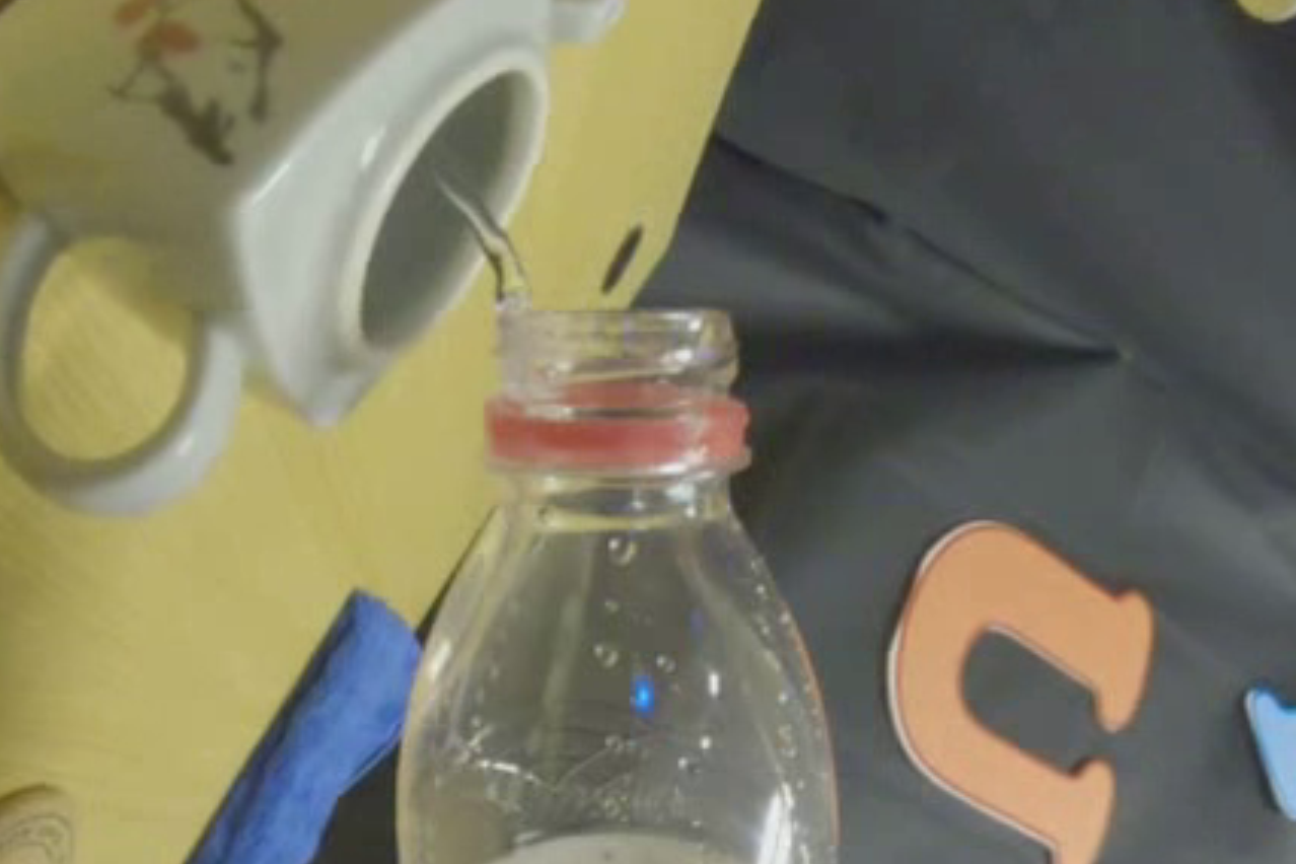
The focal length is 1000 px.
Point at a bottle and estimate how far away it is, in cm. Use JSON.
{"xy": [609, 743], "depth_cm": 11.0}
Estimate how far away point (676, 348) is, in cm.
11.1
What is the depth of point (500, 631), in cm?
11.4
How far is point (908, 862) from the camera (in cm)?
72.4
